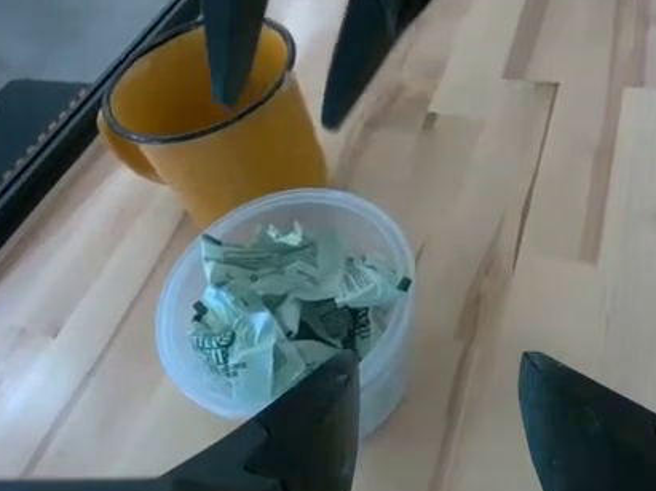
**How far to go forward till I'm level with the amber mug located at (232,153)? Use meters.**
Still 0.182 m.

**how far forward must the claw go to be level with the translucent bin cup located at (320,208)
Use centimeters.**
12.6 cm more.

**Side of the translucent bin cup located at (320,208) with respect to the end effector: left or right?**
Left for the translucent bin cup located at (320,208).

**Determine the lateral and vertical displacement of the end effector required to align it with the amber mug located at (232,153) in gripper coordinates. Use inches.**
It's 3.8 in left and 1.1 in up.

